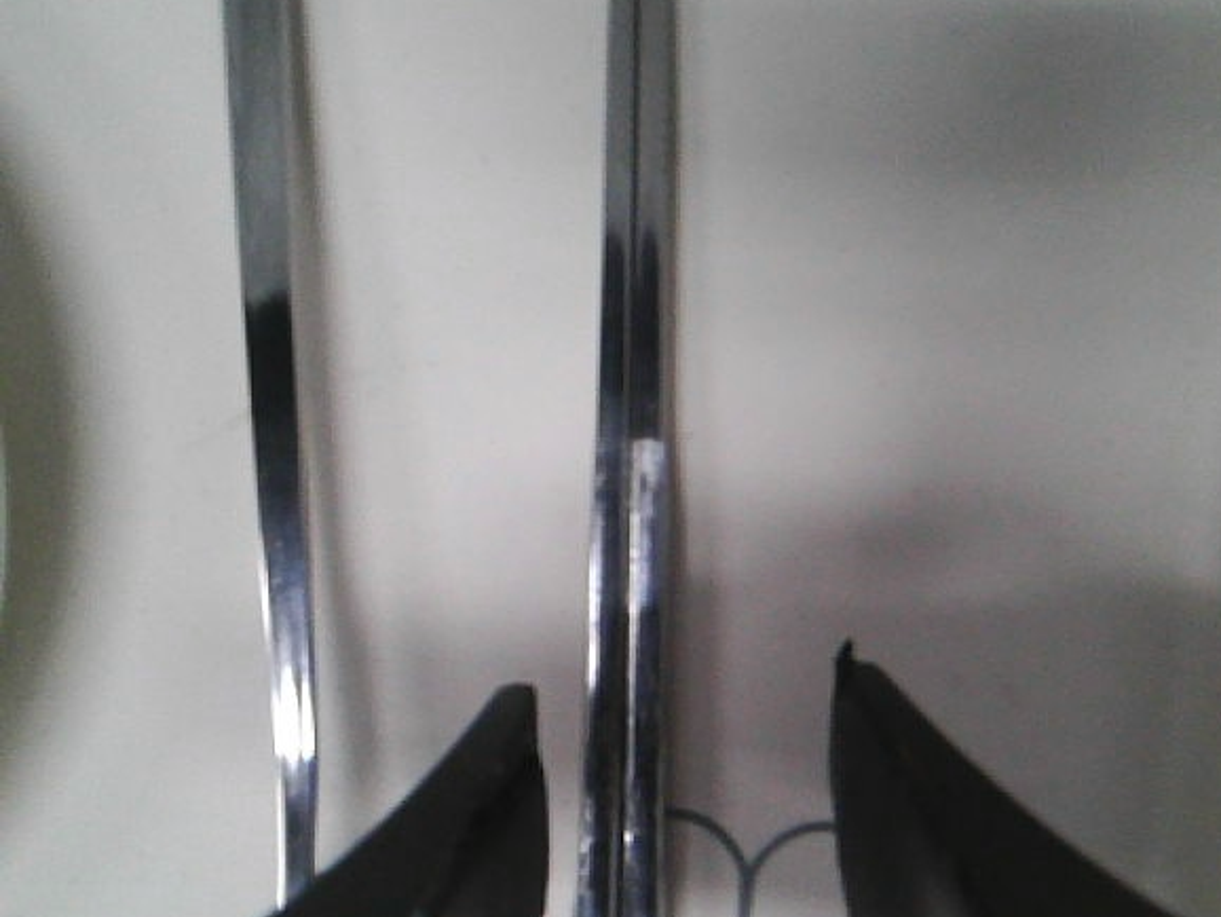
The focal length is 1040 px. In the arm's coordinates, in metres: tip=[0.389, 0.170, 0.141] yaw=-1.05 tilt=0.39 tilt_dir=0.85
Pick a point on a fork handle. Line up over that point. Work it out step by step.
Fork handle: at (271, 453)
Where the gripper would land: (720, 699)
Gap right in the picture: about -0.061 m
Gap up in the picture: about 0.036 m
Picture right, in the arm's axes = (cos(yaw), sin(yaw)) = (cos(-1.05), sin(-1.05)) = (0.498, -0.867)
Picture up, in the arm's axes = (-sin(yaw), cos(yaw)) = (0.867, 0.498)
Move = gap right * picture right + gap up * picture up = -0.061 * (0.498, -0.867) + 0.036 * (0.867, 0.498) = (0.001, 0.071) m
Goal = tip + move = (0.389, 0.170) + (0.001, 0.071) = (0.390, 0.241) m
Length of the move = sqrt(0.001^2 + 0.071^2) = 0.071 m
Lined up before moving (within 0.02 m)? 0.071 >= 0.02, so no
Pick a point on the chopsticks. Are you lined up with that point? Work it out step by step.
Chopsticks: at (630, 516)
Where the gripper would land: (720, 699)
Gap right in the picture: about -0.011 m
Gap up in the picture: about 0.026 m
Picture right, in the arm's axes = (cos(yaw), sin(yaw)) = (cos(-1.05), sin(-1.05)) = (0.498, -0.867)
Picture up, in the arm's axes = (-sin(yaw), cos(yaw)) = (0.867, 0.498)
Move = gap right * picture right + gap up * picture up = -0.011 * (0.498, -0.867) + 0.026 * (0.867, 0.498) = (0.017, 0.022) m
Goal = tip + move = (0.389, 0.170) + (0.017, 0.022) = (0.406, 0.192) m
Length of the move = sqrt(0.017^2 + 0.022^2) = 0.028 m
Lined up (within 0.02 m)? 0.028 >= 0.02, so no
